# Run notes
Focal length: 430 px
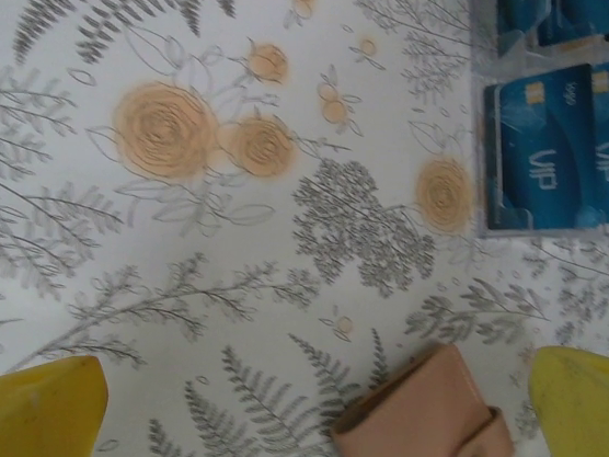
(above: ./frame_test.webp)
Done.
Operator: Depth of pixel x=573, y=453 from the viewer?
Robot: ~8.1 centimeters
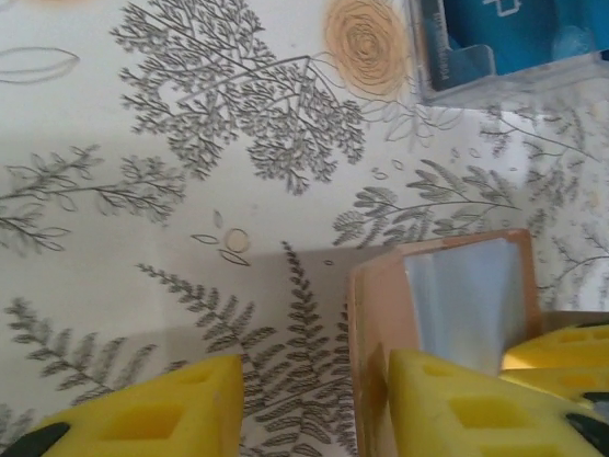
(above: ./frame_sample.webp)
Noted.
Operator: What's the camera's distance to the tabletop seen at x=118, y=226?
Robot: ~11.0 centimeters
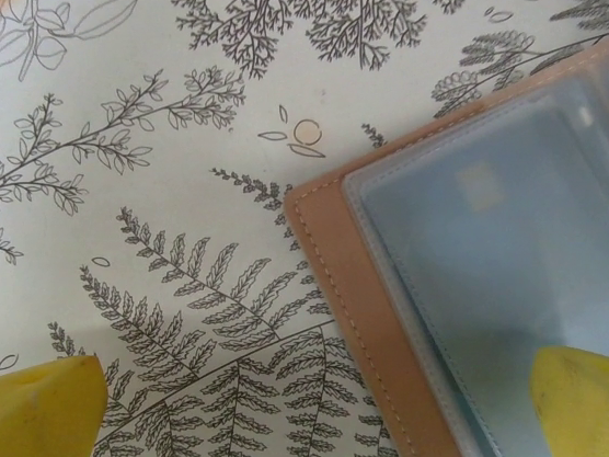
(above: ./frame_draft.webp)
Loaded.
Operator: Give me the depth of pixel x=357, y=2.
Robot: ~11.7 centimeters
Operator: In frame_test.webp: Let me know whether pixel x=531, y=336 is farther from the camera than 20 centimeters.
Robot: Yes
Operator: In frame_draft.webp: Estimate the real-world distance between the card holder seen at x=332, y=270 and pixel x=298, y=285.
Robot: ~1.0 centimeters
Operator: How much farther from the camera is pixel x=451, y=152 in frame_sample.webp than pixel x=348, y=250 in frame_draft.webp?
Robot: 6.7 centimeters
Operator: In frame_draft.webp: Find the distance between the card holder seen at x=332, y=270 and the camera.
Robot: ~11.5 centimeters
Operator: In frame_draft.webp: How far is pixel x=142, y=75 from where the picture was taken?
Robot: ~12.1 centimeters
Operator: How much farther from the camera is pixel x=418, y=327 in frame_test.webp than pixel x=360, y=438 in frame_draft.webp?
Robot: 10.5 centimeters
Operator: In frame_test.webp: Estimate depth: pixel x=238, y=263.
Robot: ~18.2 centimeters
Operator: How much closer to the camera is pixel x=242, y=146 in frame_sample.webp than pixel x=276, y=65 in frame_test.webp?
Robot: 6.6 centimeters
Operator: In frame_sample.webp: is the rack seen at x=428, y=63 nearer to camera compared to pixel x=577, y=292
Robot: Yes
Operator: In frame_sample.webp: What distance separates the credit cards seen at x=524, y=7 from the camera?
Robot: ~15.1 centimeters
